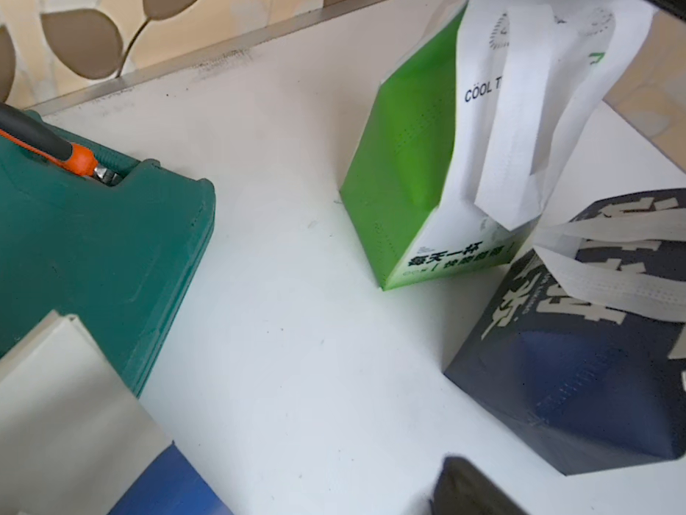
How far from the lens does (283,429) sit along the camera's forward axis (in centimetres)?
37.6

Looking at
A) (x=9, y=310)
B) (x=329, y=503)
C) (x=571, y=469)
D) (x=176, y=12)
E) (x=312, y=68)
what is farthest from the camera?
(x=312, y=68)

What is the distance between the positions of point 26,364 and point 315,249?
0.343 meters

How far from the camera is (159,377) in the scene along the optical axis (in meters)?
0.360

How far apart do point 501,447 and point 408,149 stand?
223 millimetres

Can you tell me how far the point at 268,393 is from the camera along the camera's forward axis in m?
0.382

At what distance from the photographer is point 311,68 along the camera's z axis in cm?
54.8

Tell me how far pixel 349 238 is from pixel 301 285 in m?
0.065

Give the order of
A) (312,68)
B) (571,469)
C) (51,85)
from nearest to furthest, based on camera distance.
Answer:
(571,469)
(51,85)
(312,68)

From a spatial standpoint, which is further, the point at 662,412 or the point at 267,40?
the point at 267,40

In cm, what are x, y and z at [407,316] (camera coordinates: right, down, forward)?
(4.7, 4.4, 44.6)

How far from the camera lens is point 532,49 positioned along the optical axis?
28.1 cm

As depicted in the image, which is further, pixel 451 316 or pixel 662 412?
pixel 451 316

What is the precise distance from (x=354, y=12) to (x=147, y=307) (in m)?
0.452

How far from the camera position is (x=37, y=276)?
307 millimetres

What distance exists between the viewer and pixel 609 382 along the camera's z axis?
0.325 metres

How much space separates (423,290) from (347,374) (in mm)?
101

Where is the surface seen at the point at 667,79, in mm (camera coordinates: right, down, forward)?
(345, -190, 650)

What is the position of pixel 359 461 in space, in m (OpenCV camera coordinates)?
(0.006, 0.135, 0.384)

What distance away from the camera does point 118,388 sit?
5.62 inches

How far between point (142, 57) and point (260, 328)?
1.009ft

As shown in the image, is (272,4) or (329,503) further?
(272,4)

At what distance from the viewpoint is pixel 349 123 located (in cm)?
52.5
